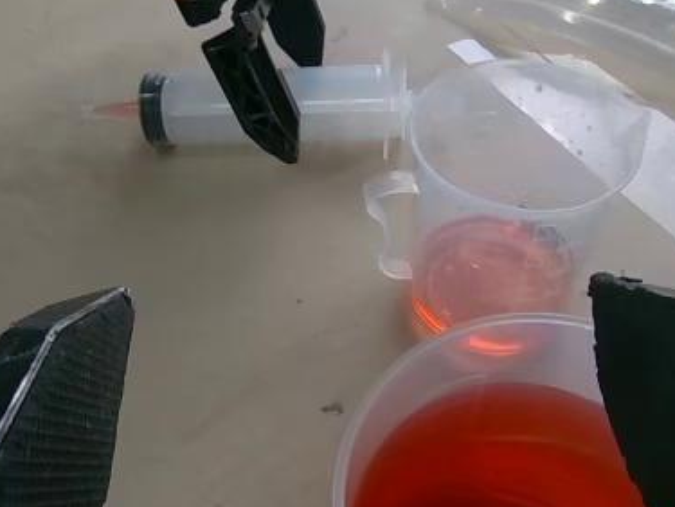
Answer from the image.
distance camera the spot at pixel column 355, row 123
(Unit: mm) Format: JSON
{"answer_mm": 325}

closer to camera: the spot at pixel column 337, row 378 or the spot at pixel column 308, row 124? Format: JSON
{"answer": "spot at pixel column 337, row 378"}

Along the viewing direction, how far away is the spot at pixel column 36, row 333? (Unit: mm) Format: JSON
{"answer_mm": 74}

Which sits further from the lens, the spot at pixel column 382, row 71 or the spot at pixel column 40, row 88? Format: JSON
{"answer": "spot at pixel column 40, row 88"}

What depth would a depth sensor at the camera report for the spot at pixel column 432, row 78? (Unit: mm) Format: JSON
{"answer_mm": 367}

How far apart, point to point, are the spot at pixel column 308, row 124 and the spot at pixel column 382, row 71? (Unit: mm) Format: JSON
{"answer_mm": 41}

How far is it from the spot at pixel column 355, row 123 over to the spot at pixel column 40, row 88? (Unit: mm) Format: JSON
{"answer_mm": 180}

